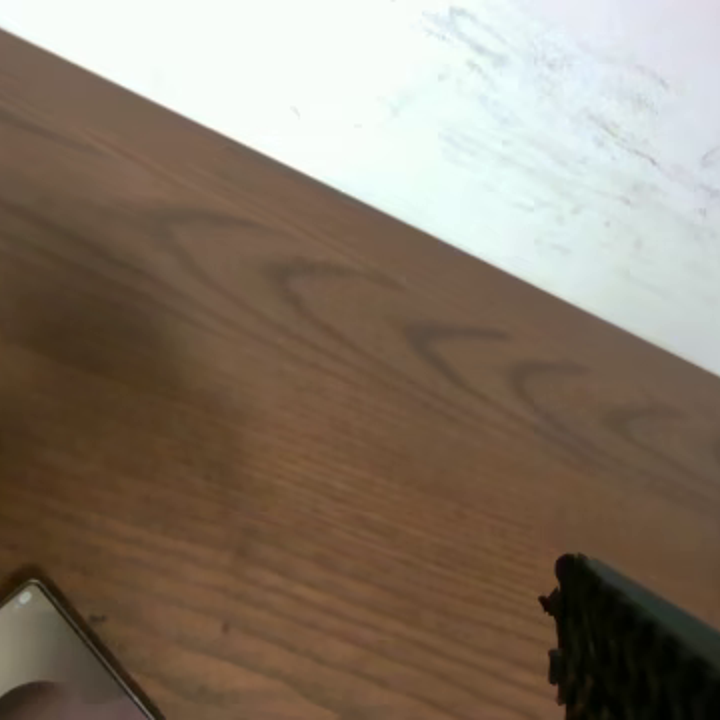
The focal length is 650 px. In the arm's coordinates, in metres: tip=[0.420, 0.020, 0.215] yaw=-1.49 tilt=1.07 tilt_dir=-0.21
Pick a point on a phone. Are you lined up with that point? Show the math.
Phone: pixel (49, 677)
Spot straight below the gripper: (31, 688)
Error right in the picture: about 0.006 m
Error up in the picture: about 0.004 m
Picture right, in the arm's axes = (cos(yaw), sin(yaw)) = (cos(-1.49), sin(-1.49)) = (0.081, -0.997)
Picture up, in the arm's axes = (-sin(yaw), cos(yaw)) = (0.997, 0.081)
Move = error right * picture right + error up * picture up = 0.006 * (0.081, -0.997) + 0.004 * (0.997, 0.081) = (0.004, -0.006) m
New position = tip + move = (0.420, 0.020) + (0.004, -0.006) = (0.424, 0.014) m
Length of the move = sqrt(0.004^2 + (-0.006)^2) = 0.007 m
Lined up (within 0.02 m)? 0.007 < 0.02, so yes
